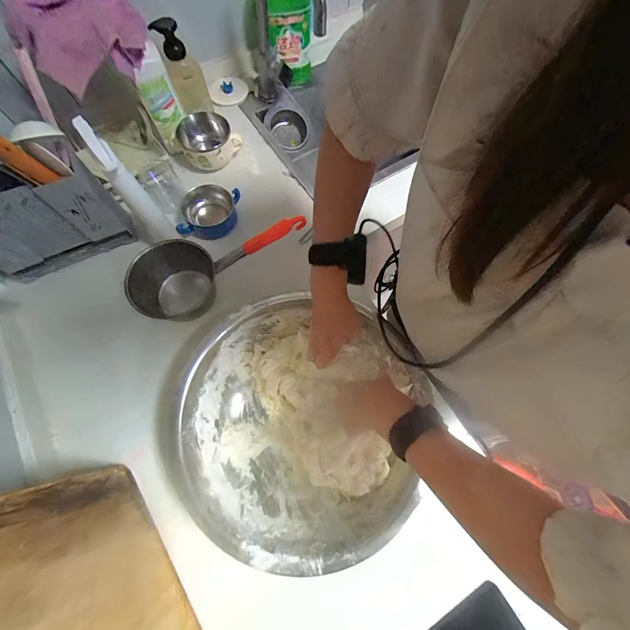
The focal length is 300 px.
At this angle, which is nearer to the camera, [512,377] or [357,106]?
[512,377]

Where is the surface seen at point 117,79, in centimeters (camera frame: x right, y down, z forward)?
(-35.4, -42.1, 54.0)

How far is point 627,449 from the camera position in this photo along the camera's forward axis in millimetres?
137

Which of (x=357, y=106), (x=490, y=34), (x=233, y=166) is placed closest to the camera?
(x=490, y=34)

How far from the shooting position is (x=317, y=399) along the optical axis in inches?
18.12

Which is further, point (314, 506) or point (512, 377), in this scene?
point (314, 506)

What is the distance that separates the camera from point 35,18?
0.445 metres

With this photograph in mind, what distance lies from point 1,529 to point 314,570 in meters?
0.341

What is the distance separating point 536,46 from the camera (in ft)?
0.521

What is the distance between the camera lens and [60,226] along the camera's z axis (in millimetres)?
567

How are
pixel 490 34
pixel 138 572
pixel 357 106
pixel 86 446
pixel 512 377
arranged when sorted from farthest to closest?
pixel 86 446, pixel 138 572, pixel 357 106, pixel 512 377, pixel 490 34

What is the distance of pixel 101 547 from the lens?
38.4cm

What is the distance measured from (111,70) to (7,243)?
357mm

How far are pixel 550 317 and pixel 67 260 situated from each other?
81.0 cm

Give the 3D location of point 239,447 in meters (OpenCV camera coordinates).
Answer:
(-0.130, 0.228, 0.518)

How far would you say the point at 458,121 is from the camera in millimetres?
202

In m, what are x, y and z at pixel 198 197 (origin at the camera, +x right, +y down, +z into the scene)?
(-0.255, -0.258, 0.661)

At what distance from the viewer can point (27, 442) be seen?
0.511 metres

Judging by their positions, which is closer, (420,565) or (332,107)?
(332,107)

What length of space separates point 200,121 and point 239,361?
574 mm

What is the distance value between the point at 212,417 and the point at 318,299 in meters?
0.291

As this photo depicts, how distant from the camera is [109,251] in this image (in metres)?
0.661

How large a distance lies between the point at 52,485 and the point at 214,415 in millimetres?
215
